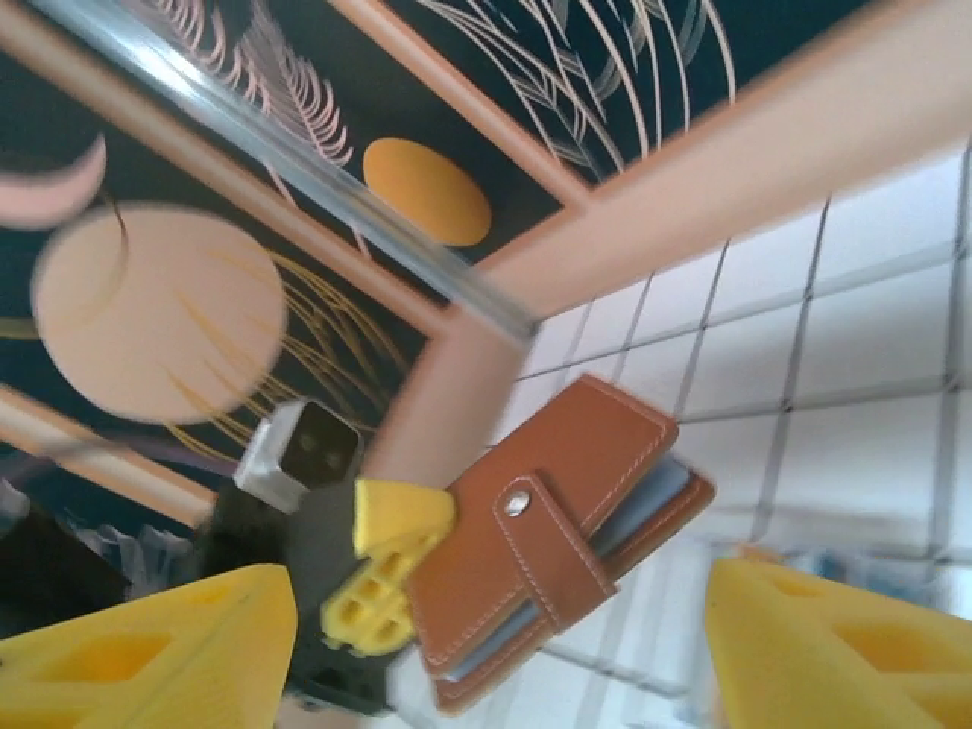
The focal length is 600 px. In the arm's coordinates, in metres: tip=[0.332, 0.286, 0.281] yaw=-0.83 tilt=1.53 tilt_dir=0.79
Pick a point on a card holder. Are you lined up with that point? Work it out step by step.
Card holder: pixel (553, 532)
Going straight down, the gripper lands: below the picture
Gap right in the picture ≈ -0.033 m
Gap up in the picture ≈ 0.066 m
Picture right, in the arm's axes = (cos(yaw), sin(yaw)) = (cos(-0.83), sin(-0.83)) = (0.675, -0.738)
Picture up, in the arm's axes = (-sin(yaw), cos(yaw)) = (0.738, 0.675)
Move = gap right × picture right + gap up × picture up = -0.033 × (0.675, -0.738) + 0.066 × (0.738, 0.675) = (0.026, 0.069) m
Goal = tip + move = (0.332, 0.286) + (0.026, 0.069) = (0.358, 0.355) m
Length of the move = √(0.026² + 0.069²) = 0.074 m
Lined up (within 0.02 m)? 0.074 ≥ 0.02, so no
